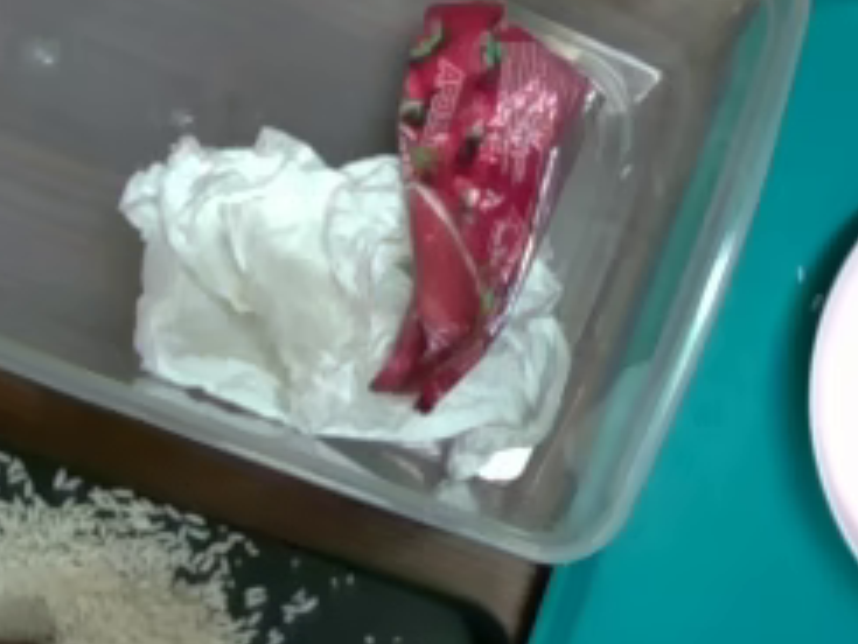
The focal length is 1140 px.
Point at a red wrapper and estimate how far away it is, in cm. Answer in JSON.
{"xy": [492, 89], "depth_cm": 35.9}
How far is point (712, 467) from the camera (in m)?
0.40
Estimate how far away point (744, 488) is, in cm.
40.6
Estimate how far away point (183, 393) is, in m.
0.34
